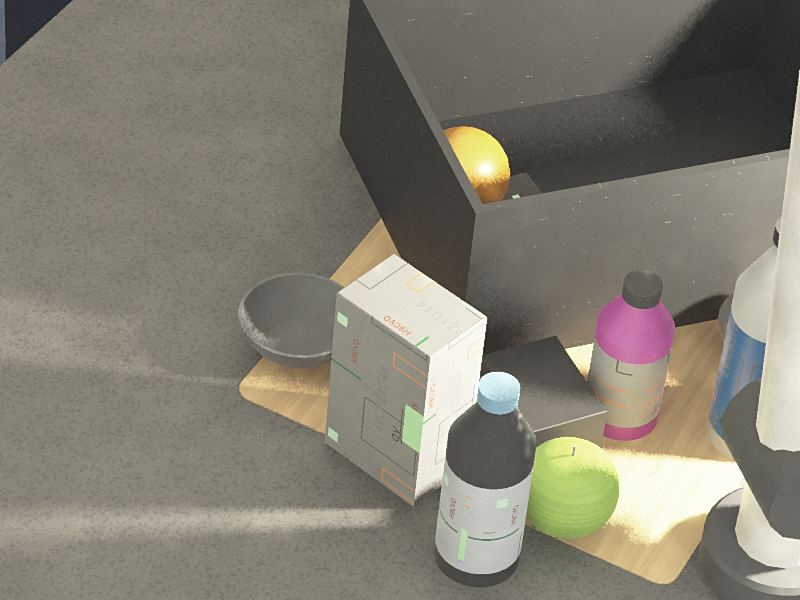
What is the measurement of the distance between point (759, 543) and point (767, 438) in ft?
0.35

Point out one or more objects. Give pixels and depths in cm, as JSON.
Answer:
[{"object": "box", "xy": [401, 375], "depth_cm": 224.3}]

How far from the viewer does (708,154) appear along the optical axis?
2641mm

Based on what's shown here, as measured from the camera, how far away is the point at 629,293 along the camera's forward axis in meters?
2.30

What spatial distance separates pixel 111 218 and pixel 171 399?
217mm

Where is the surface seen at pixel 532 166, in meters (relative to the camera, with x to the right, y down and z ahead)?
(0.114, -0.115, 2.613)

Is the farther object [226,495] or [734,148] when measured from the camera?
[734,148]

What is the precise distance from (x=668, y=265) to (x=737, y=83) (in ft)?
1.12

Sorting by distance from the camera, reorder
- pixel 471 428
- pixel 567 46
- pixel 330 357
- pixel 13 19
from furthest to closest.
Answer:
pixel 13 19, pixel 567 46, pixel 330 357, pixel 471 428

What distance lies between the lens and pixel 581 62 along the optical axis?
265.6 centimetres

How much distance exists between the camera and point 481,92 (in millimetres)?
2641

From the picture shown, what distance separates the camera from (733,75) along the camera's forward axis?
2723mm

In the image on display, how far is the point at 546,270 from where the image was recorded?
7.821 ft

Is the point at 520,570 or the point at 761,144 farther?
the point at 761,144

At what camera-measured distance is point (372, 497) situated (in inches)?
91.53

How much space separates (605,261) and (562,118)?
0.962 feet

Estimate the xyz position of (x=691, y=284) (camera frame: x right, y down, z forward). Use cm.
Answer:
(23.6, -1.3, 245.4)

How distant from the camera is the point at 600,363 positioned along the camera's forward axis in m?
2.35
